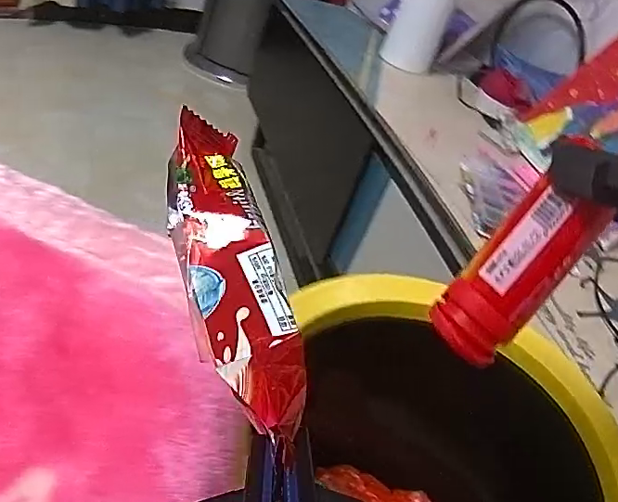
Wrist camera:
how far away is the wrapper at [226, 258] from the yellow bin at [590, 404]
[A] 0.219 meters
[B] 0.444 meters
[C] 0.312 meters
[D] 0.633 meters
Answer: C
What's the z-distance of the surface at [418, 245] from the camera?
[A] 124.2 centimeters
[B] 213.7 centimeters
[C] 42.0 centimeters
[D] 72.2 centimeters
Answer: D
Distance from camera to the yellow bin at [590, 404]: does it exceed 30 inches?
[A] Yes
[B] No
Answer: B
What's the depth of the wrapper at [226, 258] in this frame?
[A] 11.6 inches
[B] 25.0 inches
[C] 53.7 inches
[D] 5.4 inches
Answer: D
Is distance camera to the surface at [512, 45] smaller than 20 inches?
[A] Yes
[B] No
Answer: B
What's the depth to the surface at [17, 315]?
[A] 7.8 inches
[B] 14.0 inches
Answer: A
